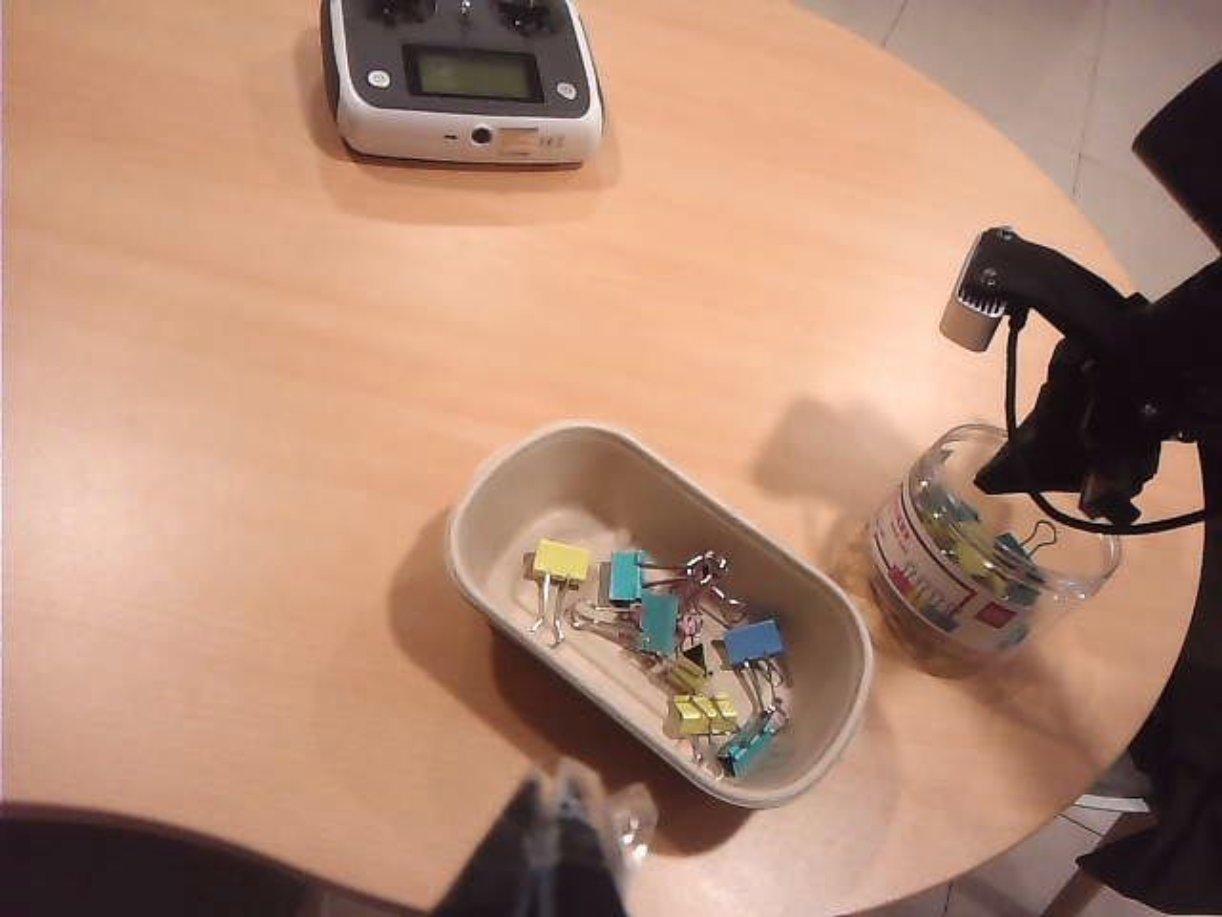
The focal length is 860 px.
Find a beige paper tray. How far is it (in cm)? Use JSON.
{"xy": [579, 482], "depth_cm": 42.1}
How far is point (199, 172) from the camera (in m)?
0.513
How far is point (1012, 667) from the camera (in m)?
0.439
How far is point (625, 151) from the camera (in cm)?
61.4
